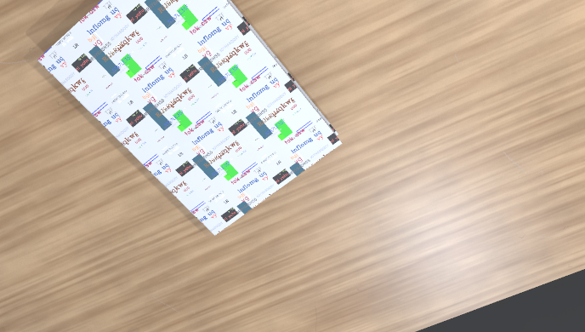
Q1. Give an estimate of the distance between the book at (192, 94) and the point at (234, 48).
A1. 47mm.

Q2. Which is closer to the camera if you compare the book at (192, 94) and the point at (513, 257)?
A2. The book at (192, 94).

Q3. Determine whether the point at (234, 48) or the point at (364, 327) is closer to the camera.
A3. The point at (234, 48).

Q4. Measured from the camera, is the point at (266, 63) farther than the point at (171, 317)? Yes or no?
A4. No.

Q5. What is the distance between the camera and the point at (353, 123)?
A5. 474mm.

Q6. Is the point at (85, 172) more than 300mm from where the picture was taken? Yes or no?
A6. Yes.

